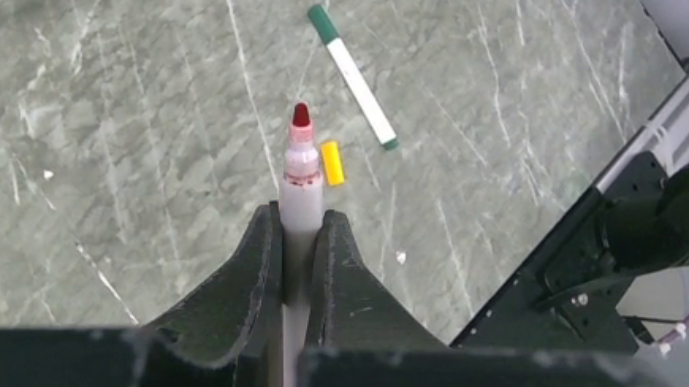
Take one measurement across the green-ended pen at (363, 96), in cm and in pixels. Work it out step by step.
Physical size ≈ 12.3 cm
Opposite edges: (313, 7), (393, 148)
Apparent size = √((393 - 313)² + (148 - 7)²) = 162 px
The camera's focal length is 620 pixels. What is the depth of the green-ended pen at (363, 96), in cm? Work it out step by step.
Distance from the camera = focal length · physical size / apparent size = 620 · 12.3 / 162 = 47.1 cm
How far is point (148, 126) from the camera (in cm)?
40.0
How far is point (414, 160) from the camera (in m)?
0.48
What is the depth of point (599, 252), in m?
0.53
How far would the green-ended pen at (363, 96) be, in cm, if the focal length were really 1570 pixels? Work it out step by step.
Distance from the camera = focal length · physical size / apparent size = 1570 · 12.3 / 162 = 119.2 cm
